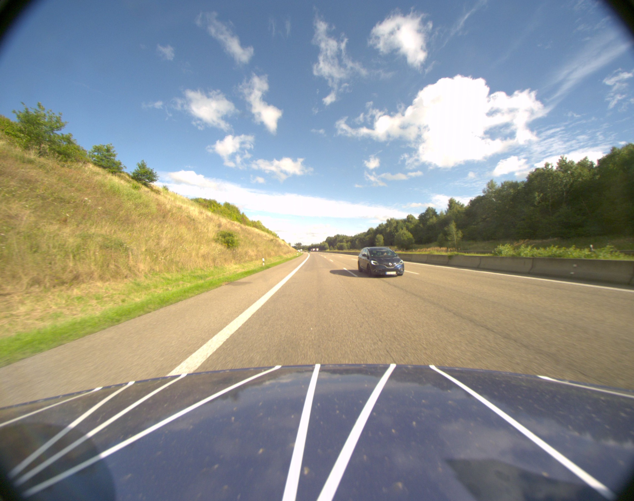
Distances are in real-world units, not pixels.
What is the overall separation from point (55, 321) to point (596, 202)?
231ft

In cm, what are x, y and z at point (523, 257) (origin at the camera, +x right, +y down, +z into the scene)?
(1104, 26, 1200)

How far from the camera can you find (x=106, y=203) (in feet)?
51.9

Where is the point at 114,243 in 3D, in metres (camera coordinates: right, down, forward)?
(-10.60, -0.49, 11.58)

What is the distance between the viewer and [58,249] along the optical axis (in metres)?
7.96

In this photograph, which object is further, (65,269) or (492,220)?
(492,220)

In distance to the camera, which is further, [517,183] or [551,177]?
[517,183]

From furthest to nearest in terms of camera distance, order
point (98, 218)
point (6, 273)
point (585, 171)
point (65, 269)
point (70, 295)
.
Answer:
1. point (585, 171)
2. point (98, 218)
3. point (65, 269)
4. point (70, 295)
5. point (6, 273)

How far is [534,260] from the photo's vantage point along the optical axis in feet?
35.9

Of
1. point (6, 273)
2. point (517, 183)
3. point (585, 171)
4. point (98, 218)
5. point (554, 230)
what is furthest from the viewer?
point (517, 183)

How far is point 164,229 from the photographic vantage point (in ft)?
63.8

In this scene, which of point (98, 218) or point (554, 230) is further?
point (554, 230)

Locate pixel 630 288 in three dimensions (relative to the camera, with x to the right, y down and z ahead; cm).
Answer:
(1044, 119, 745)

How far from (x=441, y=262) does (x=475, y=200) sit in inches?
2454

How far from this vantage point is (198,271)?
52.2 ft

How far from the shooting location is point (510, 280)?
10120mm

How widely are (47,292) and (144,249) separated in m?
6.92

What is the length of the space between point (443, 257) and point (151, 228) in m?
23.7

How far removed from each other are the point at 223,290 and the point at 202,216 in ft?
94.5

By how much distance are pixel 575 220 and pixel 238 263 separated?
5675 cm

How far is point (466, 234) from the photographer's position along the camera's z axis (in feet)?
209

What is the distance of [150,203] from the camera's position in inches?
808

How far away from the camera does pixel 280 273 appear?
54.9ft
